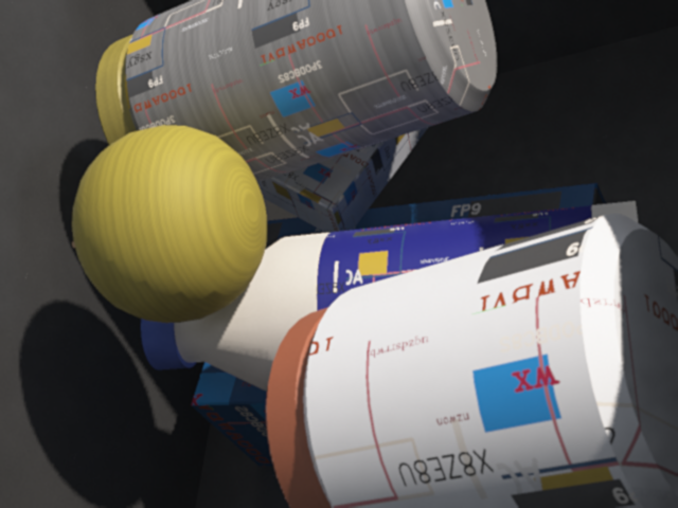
In this image, the depth of the jar @ (299, 74) is roughly 39.3 cm.
In this image, the depth of pixel (673, 505) is roughly 27.6 cm.
In this image, the depth of pixel (40, 321) is roughly 44.9 cm.
In this image, the depth of pixel (11, 147) is roughly 45.4 cm.
